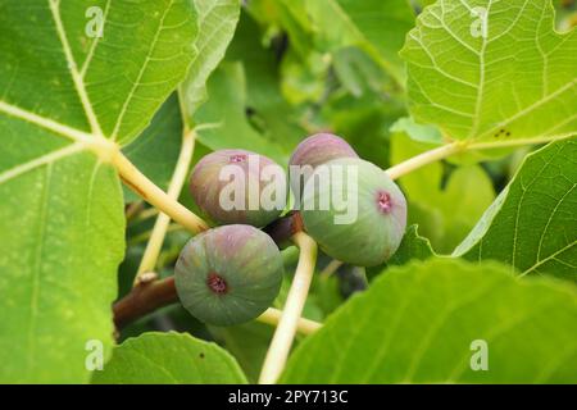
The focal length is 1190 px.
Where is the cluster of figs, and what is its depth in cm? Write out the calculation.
Location: (251, 254)
Opposite edges: (175, 274), (387, 177)
Size in pixels = √((387 - 175)² + (274 - 177)²) = 233 px
Physical size ≈ 9.3 cm
Depth = focal length × physical size / size in pixels = 1190 × 9.3 / 233 = 47.5 cm
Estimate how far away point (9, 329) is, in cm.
43.1
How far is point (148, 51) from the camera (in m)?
0.488
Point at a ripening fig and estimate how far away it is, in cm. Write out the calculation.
Location: (354, 212)
Opposite edges: (318, 167), (390, 255)
Size in pixels = √((390 - 318)² + (255 - 167)²) = 114 px
Physical size ≈ 4.5 cm
Depth = focal length × physical size / size in pixels = 1190 × 4.5 / 114 = 47.0 cm
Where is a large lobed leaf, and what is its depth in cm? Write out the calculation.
Location: (169, 361)
Opposite edges: (94, 373), (237, 364)
Size in pixels = √((237 - 94)² + (373 - 364)²) = 143 px
Physical size ≈ 5.4 cm
Depth = focal length × physical size / size in pixels = 1190 × 5.4 / 143 = 44.9 cm
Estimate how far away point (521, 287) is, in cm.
39.1
